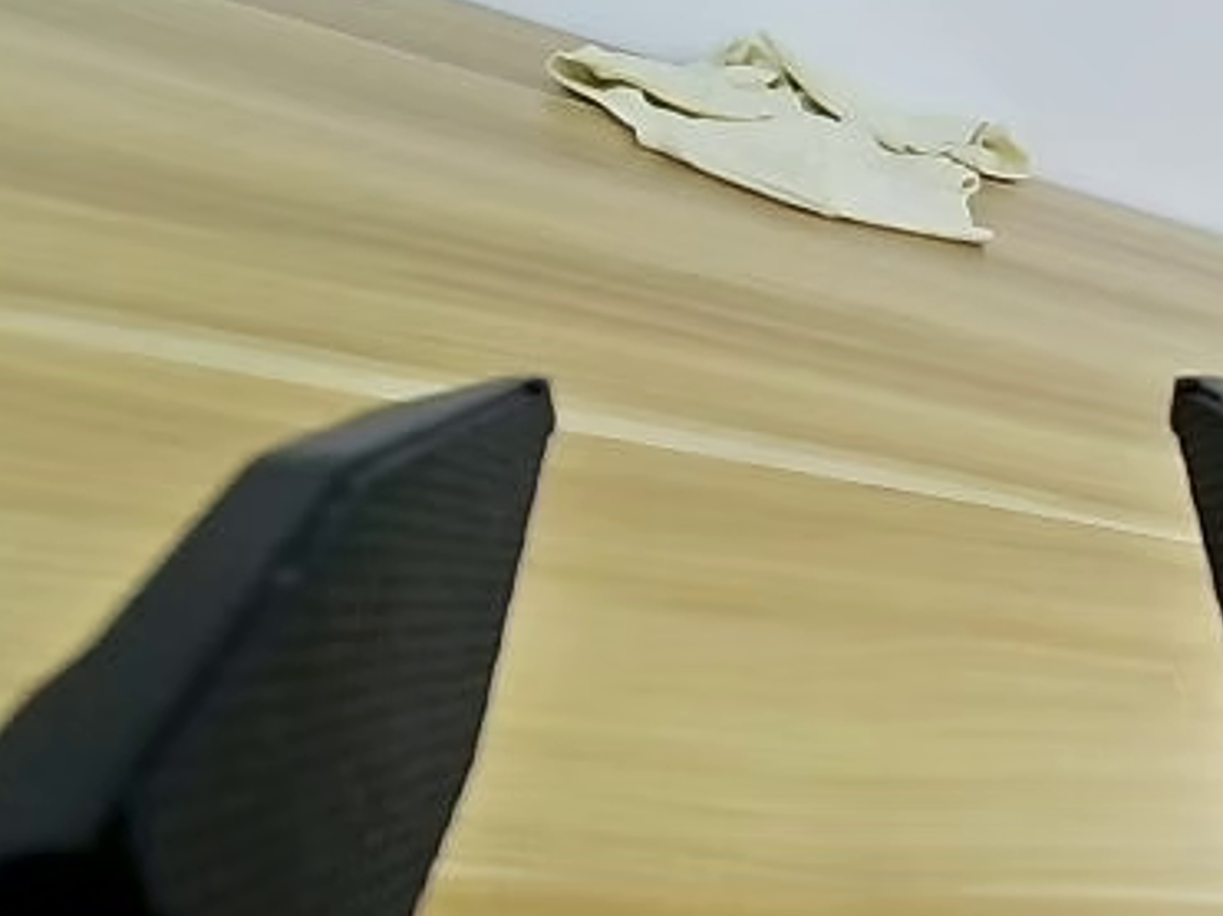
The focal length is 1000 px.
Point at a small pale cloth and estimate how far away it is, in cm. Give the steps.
Position in the image: (763, 123)
Edge pixels: (587, 46), (971, 195)
Size in the image = √((971 − 587)² + (195 − 46)²) = 412 px
Real size ≈ 24.4 cm
Distance from the camera = focal length × real size / size in the image = 1000 × 24.4 / 412 = 59.2 cm
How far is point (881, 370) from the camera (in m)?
0.363
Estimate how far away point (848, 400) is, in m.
0.333
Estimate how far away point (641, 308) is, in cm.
34.3
